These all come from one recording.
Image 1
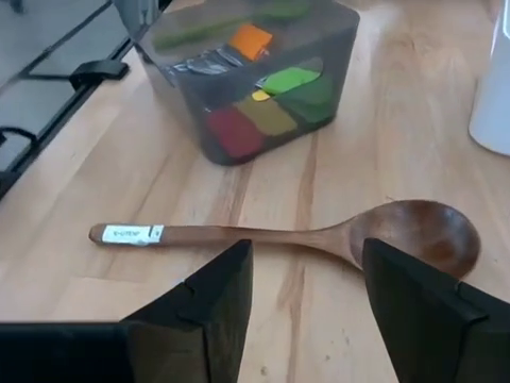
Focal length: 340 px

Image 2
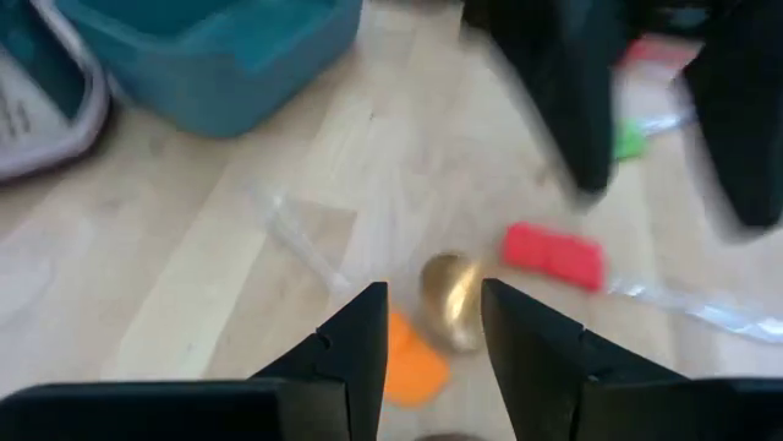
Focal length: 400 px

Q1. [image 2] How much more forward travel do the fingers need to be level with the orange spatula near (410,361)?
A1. 70 mm

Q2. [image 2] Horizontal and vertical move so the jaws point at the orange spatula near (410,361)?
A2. Left: 3 mm, down: 79 mm

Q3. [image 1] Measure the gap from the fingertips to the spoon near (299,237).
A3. 99 mm

